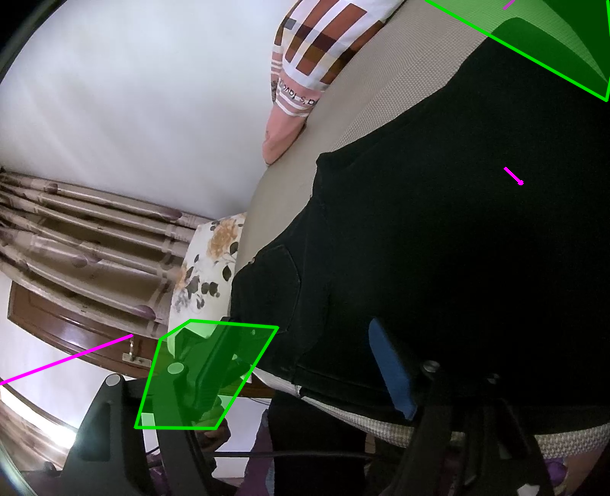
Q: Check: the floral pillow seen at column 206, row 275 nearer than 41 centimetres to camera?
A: No
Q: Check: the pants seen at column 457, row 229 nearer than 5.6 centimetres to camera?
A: No
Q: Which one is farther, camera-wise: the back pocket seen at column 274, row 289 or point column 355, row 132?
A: The back pocket seen at column 274, row 289
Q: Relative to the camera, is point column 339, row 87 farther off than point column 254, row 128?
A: No
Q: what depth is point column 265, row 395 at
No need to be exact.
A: 124 centimetres
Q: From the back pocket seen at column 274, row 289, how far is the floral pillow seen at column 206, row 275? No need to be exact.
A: 59 centimetres
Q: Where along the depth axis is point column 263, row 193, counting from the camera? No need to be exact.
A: 65 centimetres
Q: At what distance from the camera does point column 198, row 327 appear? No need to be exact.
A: 75 centimetres
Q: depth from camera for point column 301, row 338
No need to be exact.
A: 22 centimetres
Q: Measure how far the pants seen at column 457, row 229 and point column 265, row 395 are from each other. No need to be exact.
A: 145 centimetres
